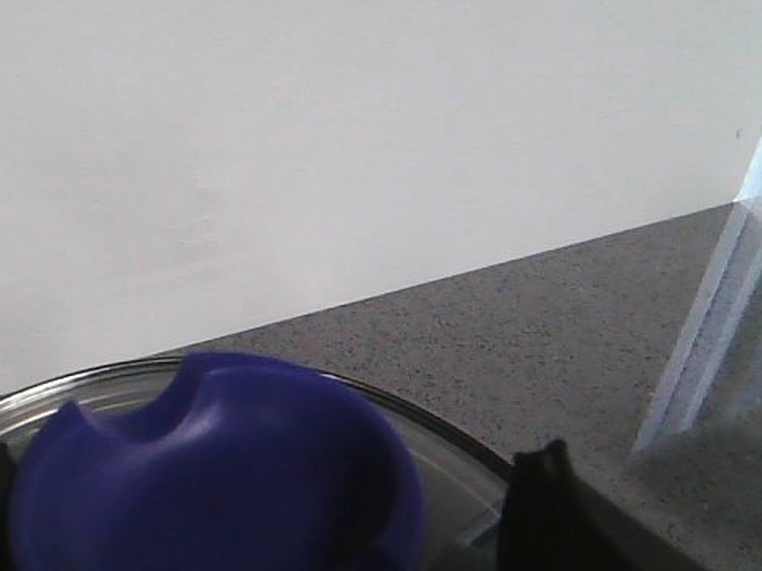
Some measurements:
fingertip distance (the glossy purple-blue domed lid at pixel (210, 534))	0.01 m
